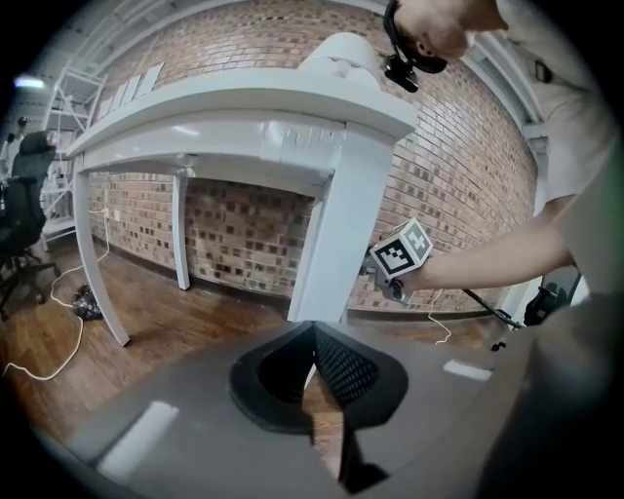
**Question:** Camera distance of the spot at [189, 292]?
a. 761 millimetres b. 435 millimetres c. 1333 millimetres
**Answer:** a.

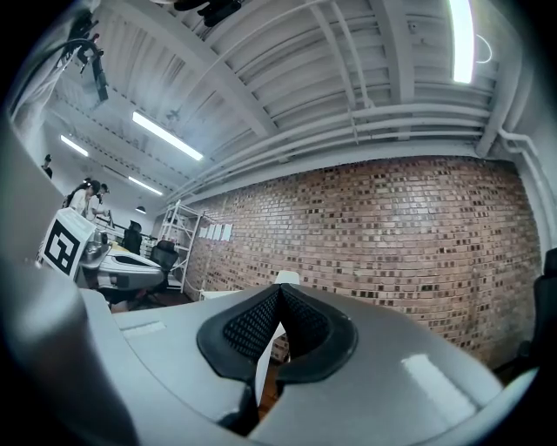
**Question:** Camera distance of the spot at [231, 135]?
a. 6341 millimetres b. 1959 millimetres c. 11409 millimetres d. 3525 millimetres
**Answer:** b.

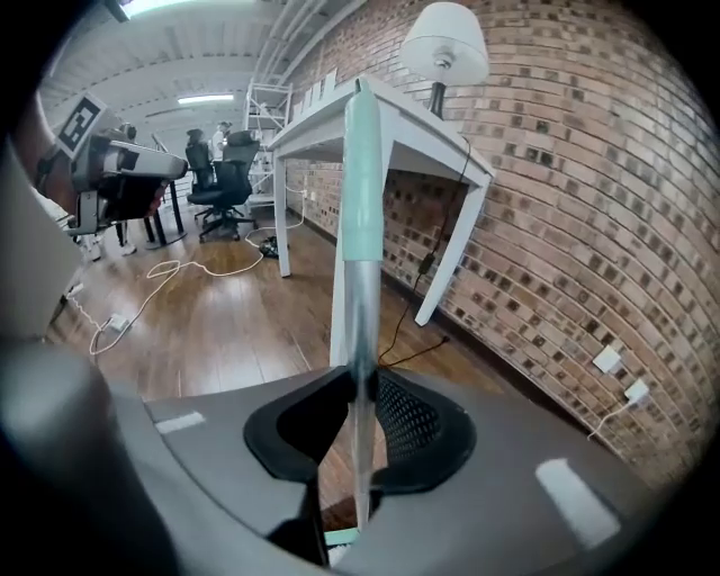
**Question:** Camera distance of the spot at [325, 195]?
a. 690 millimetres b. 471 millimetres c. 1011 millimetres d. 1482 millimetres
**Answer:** d.

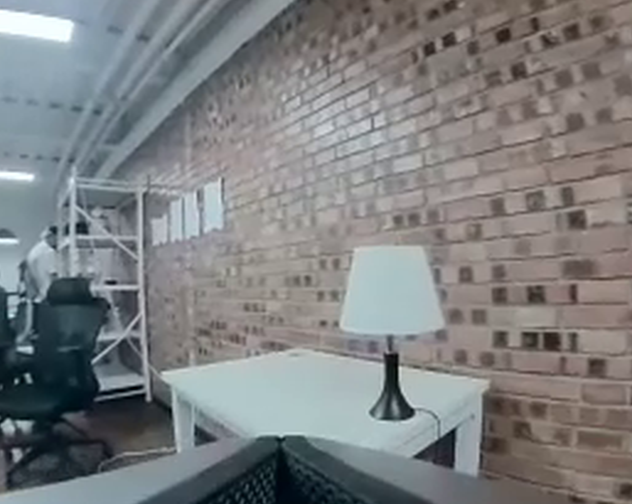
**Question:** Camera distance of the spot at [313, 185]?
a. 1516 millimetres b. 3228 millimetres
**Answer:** a.

